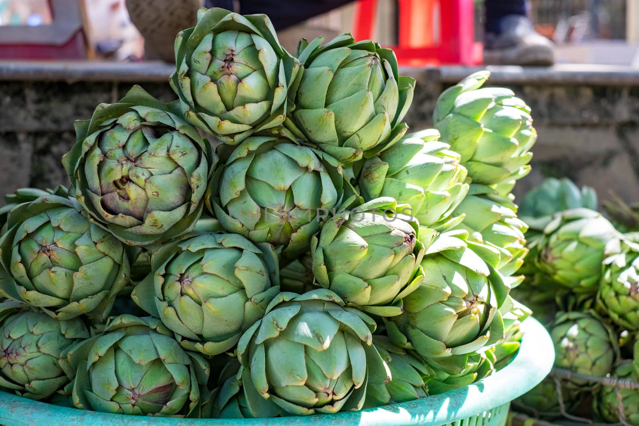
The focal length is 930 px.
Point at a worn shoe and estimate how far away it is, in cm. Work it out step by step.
Pixel: (517, 44)
Endpoints: (485, 39), (554, 50)
Apparent size = sqrt((554 - 485)^2 + (50 - 39)^2) = 70 px
True size ≈ 14.0 cm
Distance from the camera = focal length * true size / apparent size = 930 * 14.0 / 70 = 186.0 cm
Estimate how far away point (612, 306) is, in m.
1.348
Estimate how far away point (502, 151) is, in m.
1.166
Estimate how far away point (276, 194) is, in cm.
101.6
